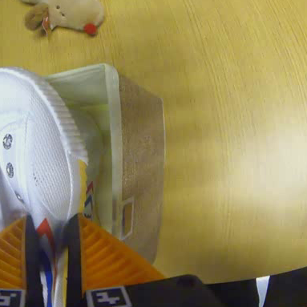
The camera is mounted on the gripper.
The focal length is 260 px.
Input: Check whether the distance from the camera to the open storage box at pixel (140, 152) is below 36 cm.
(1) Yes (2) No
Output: 1
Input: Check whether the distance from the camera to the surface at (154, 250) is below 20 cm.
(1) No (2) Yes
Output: 1
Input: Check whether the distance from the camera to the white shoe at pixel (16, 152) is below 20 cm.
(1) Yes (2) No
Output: 1
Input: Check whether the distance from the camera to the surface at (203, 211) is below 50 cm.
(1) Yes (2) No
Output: 1
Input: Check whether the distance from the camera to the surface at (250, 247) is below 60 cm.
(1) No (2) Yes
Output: 2
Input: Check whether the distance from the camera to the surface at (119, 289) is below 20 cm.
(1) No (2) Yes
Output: 2
